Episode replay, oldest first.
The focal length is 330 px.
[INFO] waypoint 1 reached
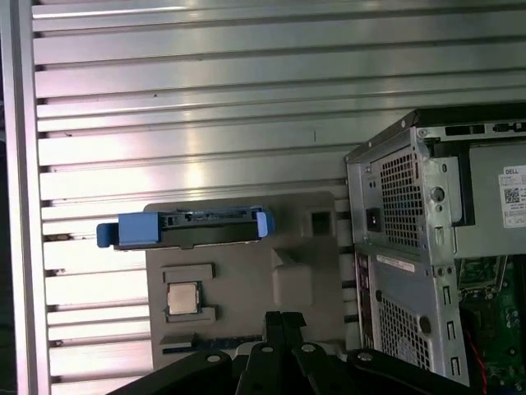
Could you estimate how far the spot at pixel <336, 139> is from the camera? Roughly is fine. The depth of the spot at pixel <336, 139> is 38 centimeters.
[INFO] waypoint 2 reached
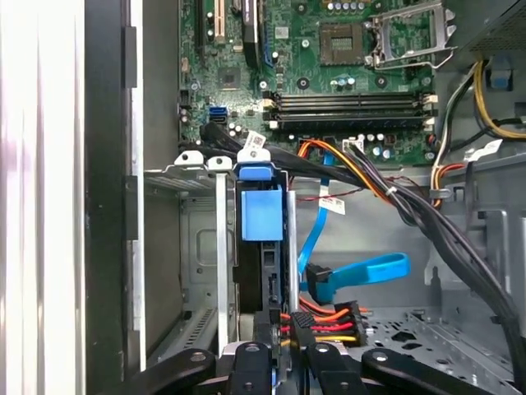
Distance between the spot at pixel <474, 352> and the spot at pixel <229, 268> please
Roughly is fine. The spot at pixel <474, 352> and the spot at pixel <229, 268> sit about 20 centimeters from each other.
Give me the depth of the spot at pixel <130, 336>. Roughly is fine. The depth of the spot at pixel <130, 336> is 16 centimeters.
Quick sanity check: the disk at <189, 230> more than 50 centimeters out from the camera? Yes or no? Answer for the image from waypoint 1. no
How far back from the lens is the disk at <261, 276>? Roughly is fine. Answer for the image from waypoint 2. The disk at <261, 276> has a depth from the camera of 17 centimeters.
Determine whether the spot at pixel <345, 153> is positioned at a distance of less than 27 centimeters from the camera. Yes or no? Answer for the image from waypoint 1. no
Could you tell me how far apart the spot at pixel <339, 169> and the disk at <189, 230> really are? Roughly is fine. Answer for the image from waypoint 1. The segment joining the spot at pixel <339, 169> and the disk at <189, 230> has a length of 22 centimeters.
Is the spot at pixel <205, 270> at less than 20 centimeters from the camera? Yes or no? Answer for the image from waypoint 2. no
